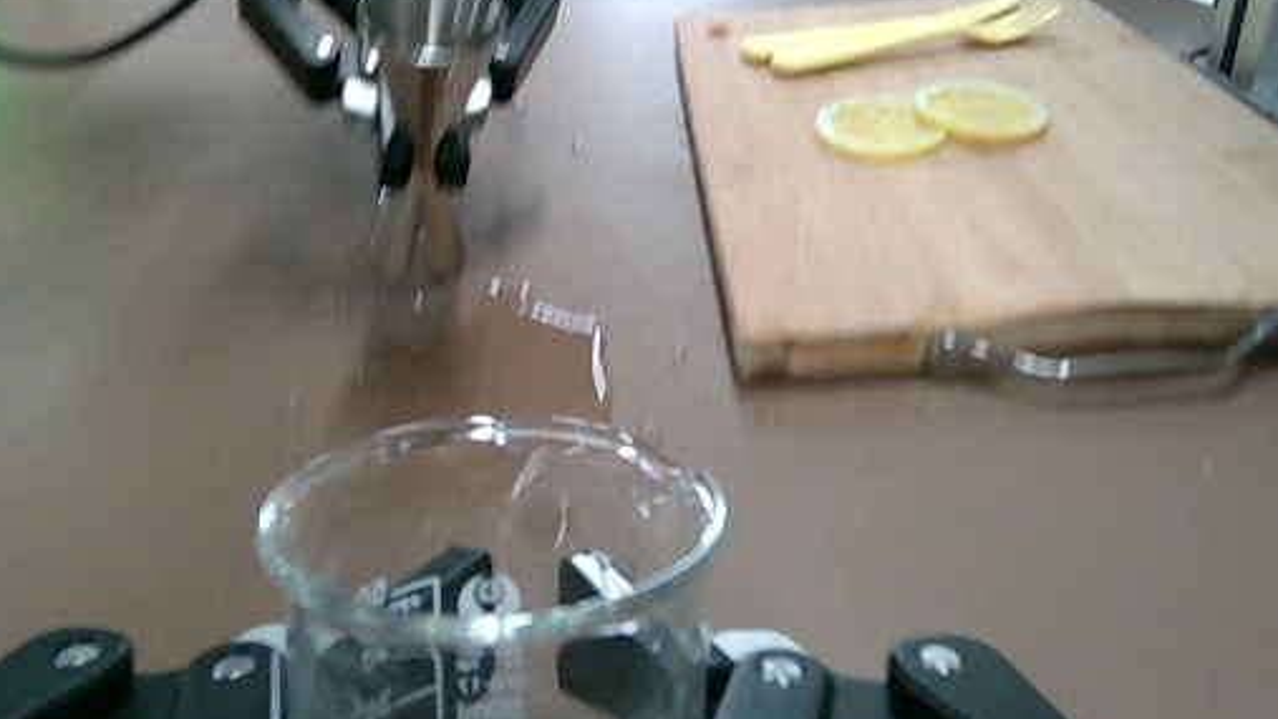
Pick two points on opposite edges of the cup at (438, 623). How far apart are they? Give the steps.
True size ≈ 4.9 cm
Endpoints: (288, 623), (702, 623)
Size in pixels = 702 - 288 = 414 px
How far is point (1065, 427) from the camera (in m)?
0.290
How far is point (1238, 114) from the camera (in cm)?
42.0
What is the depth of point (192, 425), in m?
0.331
